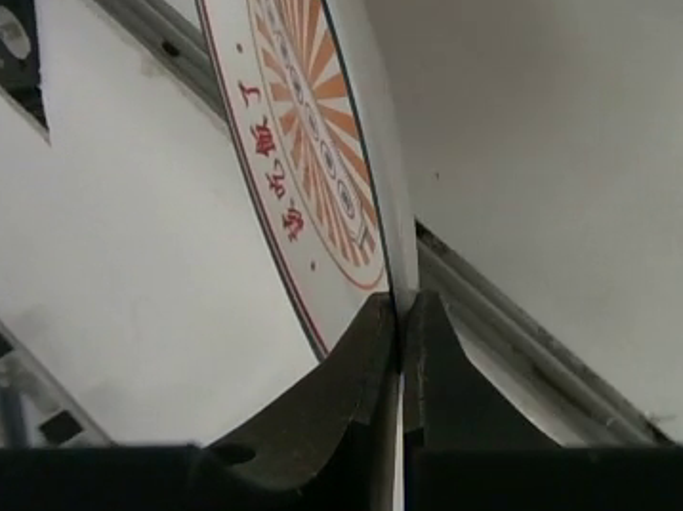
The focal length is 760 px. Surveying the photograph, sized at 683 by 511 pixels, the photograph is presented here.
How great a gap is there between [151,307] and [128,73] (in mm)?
175

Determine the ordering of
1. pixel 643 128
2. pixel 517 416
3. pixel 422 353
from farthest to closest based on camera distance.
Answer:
pixel 643 128 > pixel 422 353 > pixel 517 416

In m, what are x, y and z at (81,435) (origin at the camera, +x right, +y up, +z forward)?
(-0.242, -0.169, 0.755)

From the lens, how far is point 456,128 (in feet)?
0.782

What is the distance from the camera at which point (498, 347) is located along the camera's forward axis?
283mm

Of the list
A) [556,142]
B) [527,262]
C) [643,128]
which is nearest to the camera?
[643,128]

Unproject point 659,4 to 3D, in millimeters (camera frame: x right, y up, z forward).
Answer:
(77, 61, 172)

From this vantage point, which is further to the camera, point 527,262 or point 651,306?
point 527,262

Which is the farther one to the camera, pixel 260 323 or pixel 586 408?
pixel 260 323

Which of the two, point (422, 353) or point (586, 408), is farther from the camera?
point (586, 408)

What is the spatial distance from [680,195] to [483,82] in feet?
0.216

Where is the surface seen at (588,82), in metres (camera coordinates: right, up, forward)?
(0.067, 0.047, 0.196)

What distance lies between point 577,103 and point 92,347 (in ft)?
1.664

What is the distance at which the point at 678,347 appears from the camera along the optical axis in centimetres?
22.3

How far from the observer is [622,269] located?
0.730 ft

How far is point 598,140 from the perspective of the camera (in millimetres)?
204

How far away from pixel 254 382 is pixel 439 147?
235 mm

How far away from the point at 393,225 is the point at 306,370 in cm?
25.8

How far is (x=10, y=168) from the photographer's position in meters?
0.546

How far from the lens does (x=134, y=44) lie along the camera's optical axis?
0.354 meters

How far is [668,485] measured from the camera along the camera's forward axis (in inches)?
1.24

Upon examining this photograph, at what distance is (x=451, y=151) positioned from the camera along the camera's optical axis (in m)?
0.245

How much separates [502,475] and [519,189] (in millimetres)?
210
